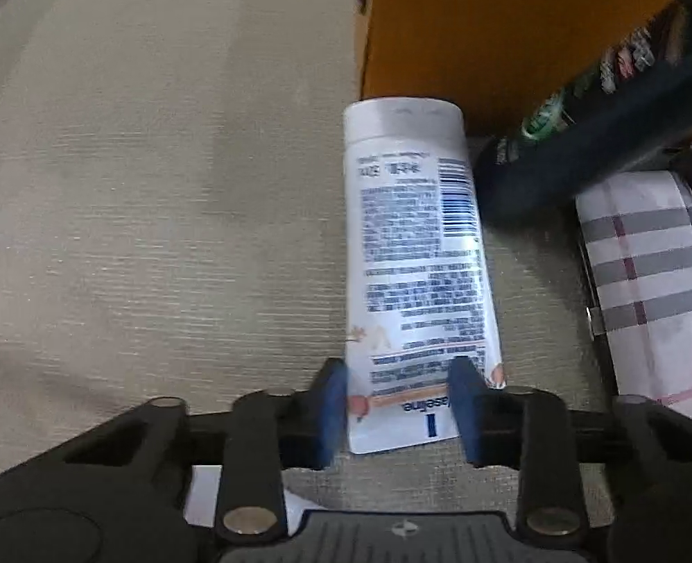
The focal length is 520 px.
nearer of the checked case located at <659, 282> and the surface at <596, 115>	The surface at <596, 115>.
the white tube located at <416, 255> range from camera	152 mm.
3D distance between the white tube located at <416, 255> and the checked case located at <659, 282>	86 mm.
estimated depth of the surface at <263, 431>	87 mm.
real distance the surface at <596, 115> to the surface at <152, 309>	147 mm.
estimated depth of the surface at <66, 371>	156 mm.
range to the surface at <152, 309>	165 mm.
